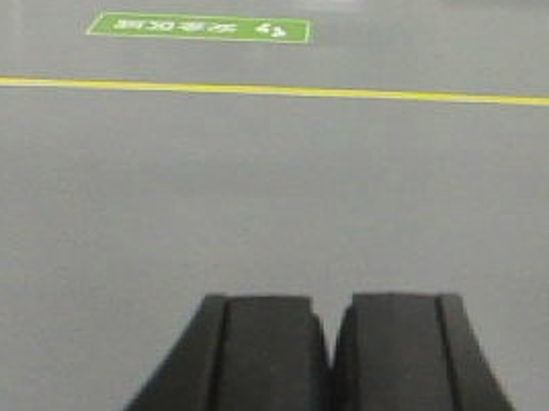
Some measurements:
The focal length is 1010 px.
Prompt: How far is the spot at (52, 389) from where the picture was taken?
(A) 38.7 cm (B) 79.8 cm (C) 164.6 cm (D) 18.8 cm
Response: C

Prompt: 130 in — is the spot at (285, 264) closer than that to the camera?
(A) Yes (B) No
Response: A

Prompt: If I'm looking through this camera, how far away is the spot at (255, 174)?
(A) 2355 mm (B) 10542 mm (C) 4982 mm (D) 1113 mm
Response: A

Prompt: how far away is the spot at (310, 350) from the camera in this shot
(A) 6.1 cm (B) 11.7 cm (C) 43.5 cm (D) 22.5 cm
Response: B

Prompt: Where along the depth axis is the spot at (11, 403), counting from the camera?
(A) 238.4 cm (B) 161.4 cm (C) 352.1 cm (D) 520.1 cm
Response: B

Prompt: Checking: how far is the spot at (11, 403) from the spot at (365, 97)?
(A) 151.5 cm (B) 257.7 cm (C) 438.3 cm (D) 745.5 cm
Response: A

